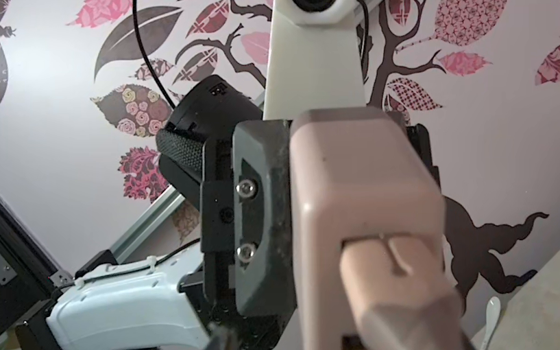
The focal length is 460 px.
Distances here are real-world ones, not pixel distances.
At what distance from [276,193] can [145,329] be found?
1.008ft

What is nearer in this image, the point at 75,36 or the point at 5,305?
the point at 75,36

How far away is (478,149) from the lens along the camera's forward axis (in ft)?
2.302

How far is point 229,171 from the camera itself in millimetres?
204

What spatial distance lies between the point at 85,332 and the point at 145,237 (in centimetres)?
32.5

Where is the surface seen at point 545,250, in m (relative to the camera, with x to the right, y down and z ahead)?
(0.423, 0.109, 0.716)

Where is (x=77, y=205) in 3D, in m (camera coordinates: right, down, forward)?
(-0.307, 0.035, 0.775)

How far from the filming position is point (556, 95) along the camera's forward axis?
26.52 inches

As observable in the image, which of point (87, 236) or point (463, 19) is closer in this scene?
point (463, 19)

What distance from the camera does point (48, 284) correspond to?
769mm

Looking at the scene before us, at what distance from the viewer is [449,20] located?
670 mm

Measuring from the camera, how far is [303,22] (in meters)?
0.189

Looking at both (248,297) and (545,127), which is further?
(545,127)

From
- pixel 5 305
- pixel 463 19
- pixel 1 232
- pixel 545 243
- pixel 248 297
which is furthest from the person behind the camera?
pixel 5 305

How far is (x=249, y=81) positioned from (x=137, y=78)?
0.568 ft

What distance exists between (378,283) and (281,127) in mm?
96

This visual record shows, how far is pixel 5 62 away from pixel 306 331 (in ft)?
2.636

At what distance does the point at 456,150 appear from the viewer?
705 millimetres

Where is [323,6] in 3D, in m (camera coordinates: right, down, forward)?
(0.019, -0.068, 0.188)

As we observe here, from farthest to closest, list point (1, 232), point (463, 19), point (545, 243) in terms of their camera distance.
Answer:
point (1, 232) → point (545, 243) → point (463, 19)

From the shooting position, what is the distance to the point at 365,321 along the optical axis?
7.3 centimetres

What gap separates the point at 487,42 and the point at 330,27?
0.582m

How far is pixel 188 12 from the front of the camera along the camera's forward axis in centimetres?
70.6
